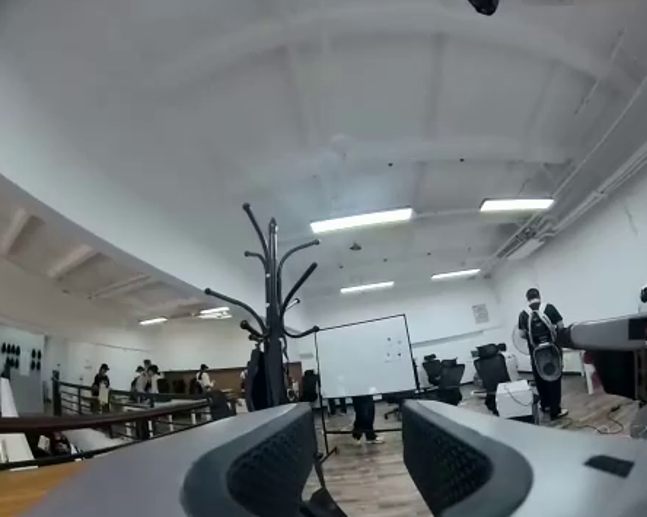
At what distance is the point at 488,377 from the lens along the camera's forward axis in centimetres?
200.6

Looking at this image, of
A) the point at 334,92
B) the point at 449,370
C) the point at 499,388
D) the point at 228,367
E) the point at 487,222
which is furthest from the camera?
the point at 228,367

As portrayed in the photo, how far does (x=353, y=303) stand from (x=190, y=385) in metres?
4.532

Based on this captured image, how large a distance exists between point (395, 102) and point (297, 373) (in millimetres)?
5601

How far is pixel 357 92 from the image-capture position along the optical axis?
1.995m

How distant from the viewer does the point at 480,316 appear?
4.415 metres

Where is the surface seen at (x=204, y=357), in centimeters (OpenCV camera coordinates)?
(-286.8, 221.4, 462.6)

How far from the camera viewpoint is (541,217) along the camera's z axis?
2.890 m

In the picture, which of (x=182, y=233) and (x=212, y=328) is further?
(x=212, y=328)

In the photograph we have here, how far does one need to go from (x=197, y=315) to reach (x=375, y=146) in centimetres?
508.2

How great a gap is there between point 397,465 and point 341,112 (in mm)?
3777

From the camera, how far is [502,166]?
103.38 inches

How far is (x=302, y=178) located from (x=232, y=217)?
1.158 m

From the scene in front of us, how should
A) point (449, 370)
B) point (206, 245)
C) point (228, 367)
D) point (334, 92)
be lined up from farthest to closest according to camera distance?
point (228, 367) > point (449, 370) > point (206, 245) > point (334, 92)

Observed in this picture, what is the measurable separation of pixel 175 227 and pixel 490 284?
6.357 meters

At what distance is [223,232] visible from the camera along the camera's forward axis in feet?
9.370

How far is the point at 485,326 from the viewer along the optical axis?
4.275 m

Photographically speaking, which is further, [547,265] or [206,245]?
[547,265]

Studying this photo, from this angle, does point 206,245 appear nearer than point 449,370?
Yes

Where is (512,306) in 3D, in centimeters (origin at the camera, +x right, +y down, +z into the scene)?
(448.8, 101.0, 400.7)

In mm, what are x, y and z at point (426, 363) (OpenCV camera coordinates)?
(2381, 2435, 4377)

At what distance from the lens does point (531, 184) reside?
282.3 centimetres

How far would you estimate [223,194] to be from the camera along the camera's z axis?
2943 mm
